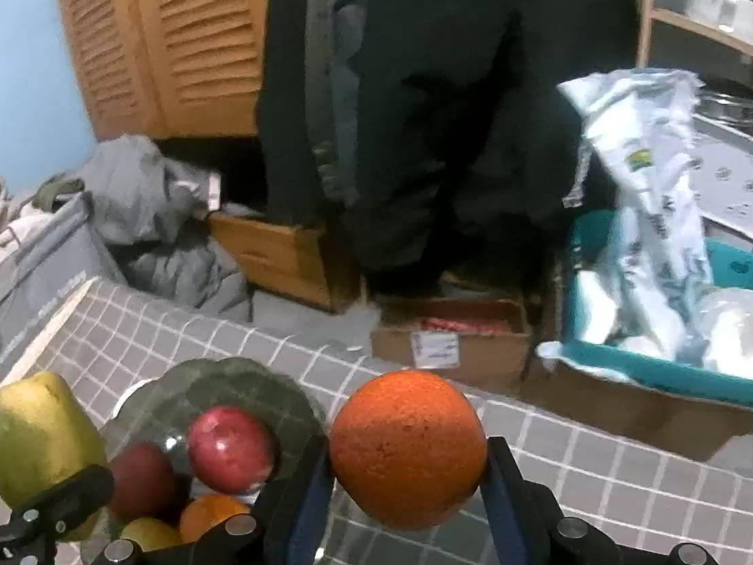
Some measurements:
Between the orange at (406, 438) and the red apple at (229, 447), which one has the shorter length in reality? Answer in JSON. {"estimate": "orange"}
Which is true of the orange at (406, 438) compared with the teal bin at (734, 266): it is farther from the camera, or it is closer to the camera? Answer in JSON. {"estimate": "closer"}
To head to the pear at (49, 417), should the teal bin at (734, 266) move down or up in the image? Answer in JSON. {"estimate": "down"}
